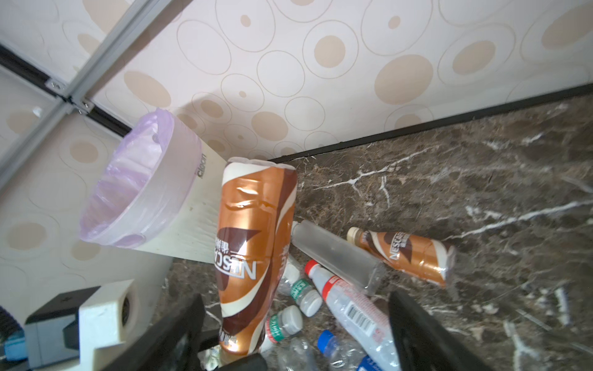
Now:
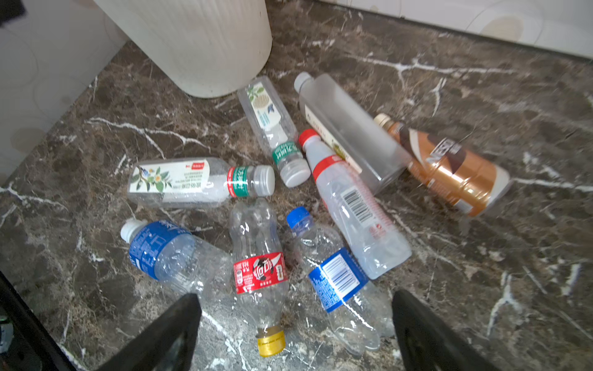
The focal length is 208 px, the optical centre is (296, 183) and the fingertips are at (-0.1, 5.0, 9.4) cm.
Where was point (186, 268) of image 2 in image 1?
out of view
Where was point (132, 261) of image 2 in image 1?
out of view
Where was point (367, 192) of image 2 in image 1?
[363, 300]
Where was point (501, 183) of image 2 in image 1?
[442, 258]
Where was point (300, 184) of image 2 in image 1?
[318, 309]
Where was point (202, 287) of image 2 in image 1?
out of view
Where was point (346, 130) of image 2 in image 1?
[330, 256]
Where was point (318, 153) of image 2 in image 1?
[321, 279]
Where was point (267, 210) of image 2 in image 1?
[303, 343]
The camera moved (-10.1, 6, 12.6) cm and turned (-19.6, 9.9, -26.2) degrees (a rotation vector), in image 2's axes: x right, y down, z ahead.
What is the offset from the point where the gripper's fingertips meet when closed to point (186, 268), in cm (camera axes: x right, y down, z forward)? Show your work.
Same point in image 1: out of view, so can't triangulate
Estimated depth ≈ 24.1 cm
Right of the camera ≈ -12.8 cm
Down from the camera ≈ 9.3 cm
From the fingertips = (right, down, depth) - fingertips = (-12.8, 9.3, 24.1) - (-0.1, 5.0, 9.4) = (-12.7, 4.3, 14.7) cm
Would the fingertips close on that exact spot? no
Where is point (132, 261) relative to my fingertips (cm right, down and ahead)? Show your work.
Same point in image 1: out of view, so can't triangulate
Estimated depth ≈ 25.8 cm
Right of the camera ≈ -20.4 cm
Down from the camera ≈ 9.0 cm
From the fingertips = (right, down, depth) - fingertips = (-20.4, 9.0, 25.8) - (-0.1, 5.0, 9.4) = (-20.3, 4.0, 16.4) cm
Would the fingertips close on that exact spot? no
